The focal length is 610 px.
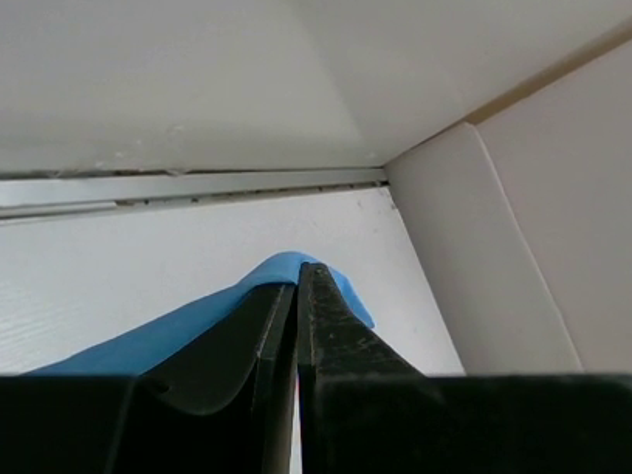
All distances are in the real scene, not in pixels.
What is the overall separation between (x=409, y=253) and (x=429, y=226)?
0.078 m

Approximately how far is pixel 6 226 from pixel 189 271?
6.28 inches

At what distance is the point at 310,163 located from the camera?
752mm

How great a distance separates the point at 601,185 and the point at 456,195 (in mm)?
209

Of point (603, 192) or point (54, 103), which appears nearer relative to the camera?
point (54, 103)

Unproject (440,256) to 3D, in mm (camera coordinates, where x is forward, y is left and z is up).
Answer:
(962, -198, -30)

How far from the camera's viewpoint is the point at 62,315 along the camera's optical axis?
411 mm

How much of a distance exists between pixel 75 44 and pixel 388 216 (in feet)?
2.100

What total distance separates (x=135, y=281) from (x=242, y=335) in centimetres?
39.7

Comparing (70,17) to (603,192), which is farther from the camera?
(603,192)

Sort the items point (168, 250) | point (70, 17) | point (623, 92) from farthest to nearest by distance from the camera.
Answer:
point (623, 92) > point (168, 250) > point (70, 17)

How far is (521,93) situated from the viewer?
2.812ft

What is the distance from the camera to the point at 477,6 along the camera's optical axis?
47.4 centimetres

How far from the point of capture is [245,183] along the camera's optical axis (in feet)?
2.128

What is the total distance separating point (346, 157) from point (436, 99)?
0.150 m

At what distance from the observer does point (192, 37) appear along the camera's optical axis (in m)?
0.348

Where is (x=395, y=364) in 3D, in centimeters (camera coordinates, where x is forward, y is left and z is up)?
(8.4, -1.1, -1.8)

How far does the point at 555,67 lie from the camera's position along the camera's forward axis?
81.5 centimetres

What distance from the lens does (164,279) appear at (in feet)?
1.628

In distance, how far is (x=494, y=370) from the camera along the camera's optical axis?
0.935 m

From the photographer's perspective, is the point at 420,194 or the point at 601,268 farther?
the point at 420,194

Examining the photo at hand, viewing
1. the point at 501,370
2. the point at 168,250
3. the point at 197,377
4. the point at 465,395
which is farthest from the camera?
the point at 501,370

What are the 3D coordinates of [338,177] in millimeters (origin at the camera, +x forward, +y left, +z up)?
(839, -31, 83)
